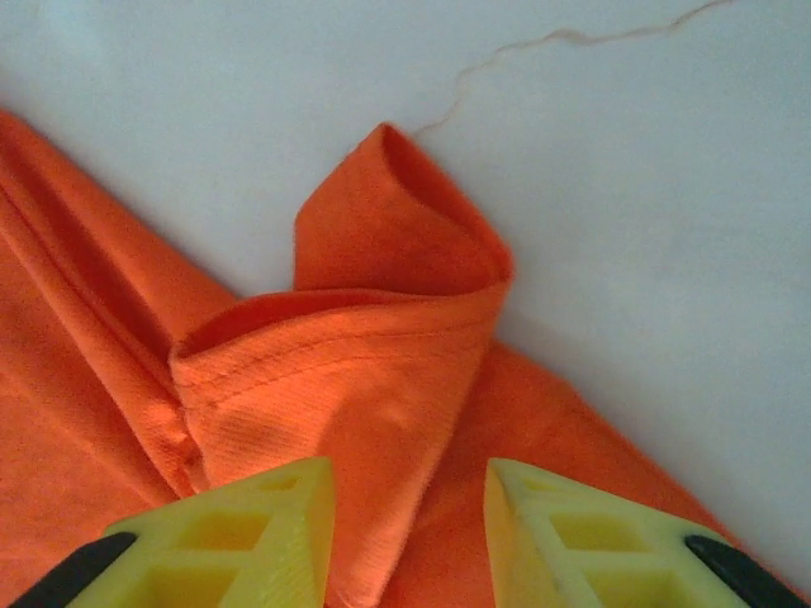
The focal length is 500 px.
Looking down the gripper's axis, the fingertips are behind the orange cloth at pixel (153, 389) by 5.7 centimeters.
Horizontally, the orange cloth is offset from the gripper to the left.
